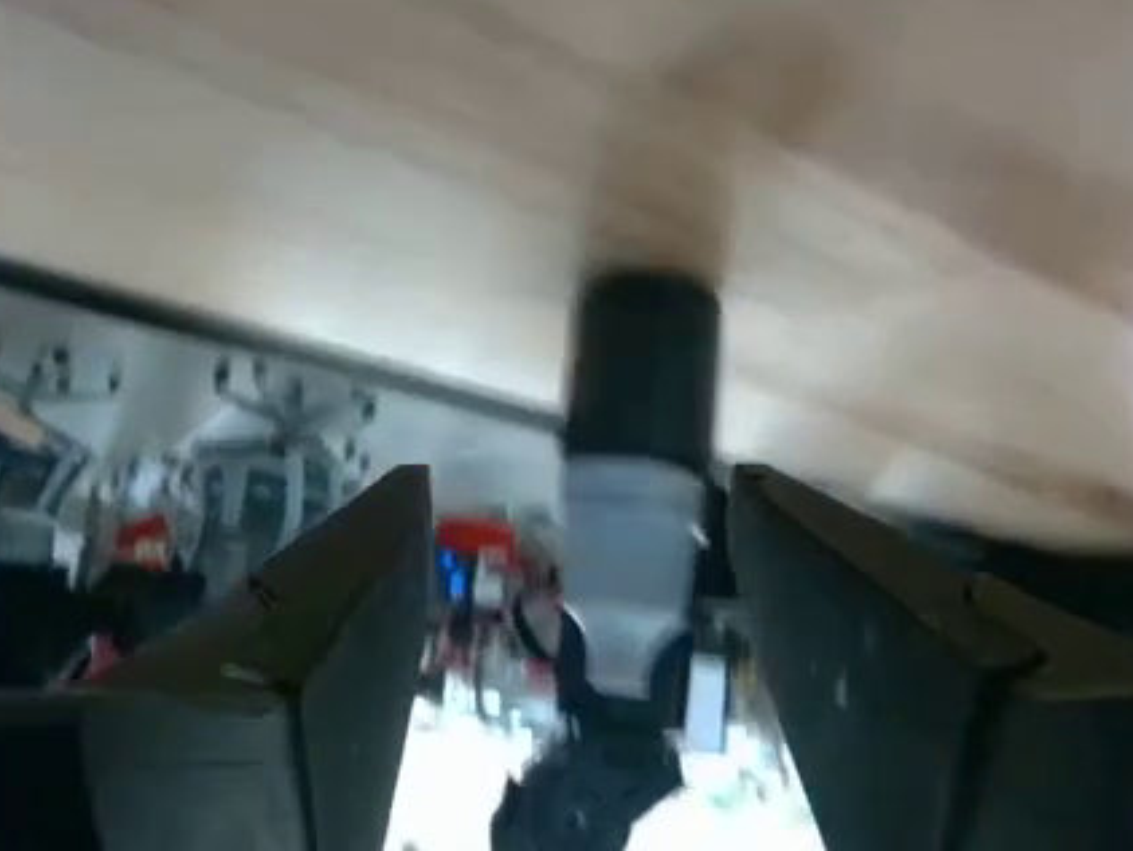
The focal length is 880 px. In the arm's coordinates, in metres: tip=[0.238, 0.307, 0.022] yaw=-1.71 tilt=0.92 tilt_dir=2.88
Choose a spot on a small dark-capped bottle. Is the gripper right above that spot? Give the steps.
Small dark-capped bottle: pixel (634, 465)
Spot straight below the gripper: (628, 303)
Offset right in the picture ≈ 0.003 m
Offset up in the picture ≈ 0.009 m (as if seen from straight overhead; perspective puts the point's pixel below the landing spot)
Picture right, in the arm's axes = (cos(yaw), sin(yaw)) = (cos(-1.71), sin(-1.71)) = (-0.139, -0.990)
Picture up, in the arm's axes = (-sin(yaw), cos(yaw)) = (0.990, -0.139)
Move = offset right * picture right + offset up * picture up = 0.003 * (-0.139, -0.990) + 0.009 * (0.990, -0.139) = (0.008, -0.004) m
Goal = tip + move = (0.238, 0.307) + (0.008, -0.004) = (0.246, 0.303) m
Length of the move = sqrt(0.008^2 + (-0.004)^2) = 0.009 m
Lined up (within 0.02 m)? 0.009 < 0.02, so yes
